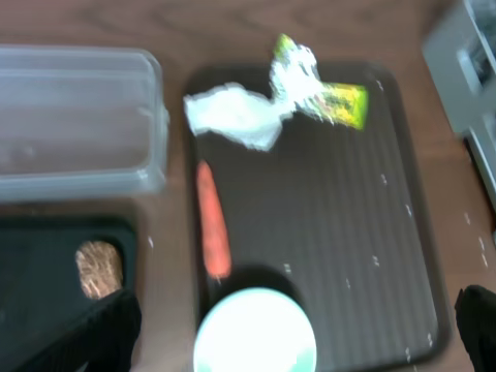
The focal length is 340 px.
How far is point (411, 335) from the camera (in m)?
0.41
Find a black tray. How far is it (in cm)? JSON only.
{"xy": [328, 220], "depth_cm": 42.5}
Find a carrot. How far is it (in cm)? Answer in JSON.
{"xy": [215, 231], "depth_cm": 37.2}
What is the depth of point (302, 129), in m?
0.45
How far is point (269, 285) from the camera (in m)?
0.39
